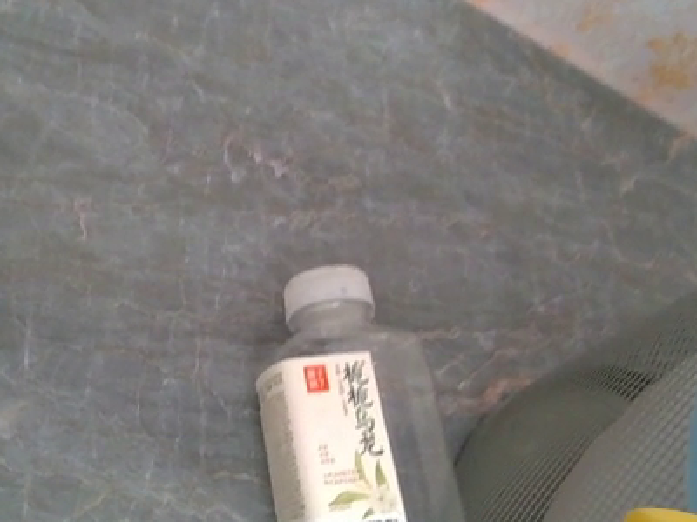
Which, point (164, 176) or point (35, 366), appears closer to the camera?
point (35, 366)

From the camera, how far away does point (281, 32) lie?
41.9 cm

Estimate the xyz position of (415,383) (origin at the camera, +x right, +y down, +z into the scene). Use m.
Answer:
(0.031, 0.059, 0.334)

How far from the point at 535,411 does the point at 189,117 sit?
233 mm

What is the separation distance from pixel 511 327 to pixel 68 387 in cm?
23.6

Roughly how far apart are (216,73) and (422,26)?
161 mm

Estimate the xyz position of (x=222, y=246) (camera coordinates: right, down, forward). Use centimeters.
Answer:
(-6.3, -0.7, 33.6)

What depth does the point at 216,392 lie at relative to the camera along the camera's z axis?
0.302m

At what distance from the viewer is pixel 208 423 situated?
294 mm

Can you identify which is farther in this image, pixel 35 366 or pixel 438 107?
pixel 438 107

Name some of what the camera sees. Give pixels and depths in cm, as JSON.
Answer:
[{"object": "white-labelled bottle", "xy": [342, 468], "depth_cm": 26.0}]

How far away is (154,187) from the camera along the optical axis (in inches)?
13.20

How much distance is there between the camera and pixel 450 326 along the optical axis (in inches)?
14.66

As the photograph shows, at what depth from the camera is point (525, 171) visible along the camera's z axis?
450mm

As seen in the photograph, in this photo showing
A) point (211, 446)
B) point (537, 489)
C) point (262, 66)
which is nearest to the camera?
point (211, 446)

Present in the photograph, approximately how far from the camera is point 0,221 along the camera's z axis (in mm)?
294

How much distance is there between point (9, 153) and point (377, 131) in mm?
207

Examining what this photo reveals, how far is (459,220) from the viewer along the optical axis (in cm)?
40.9
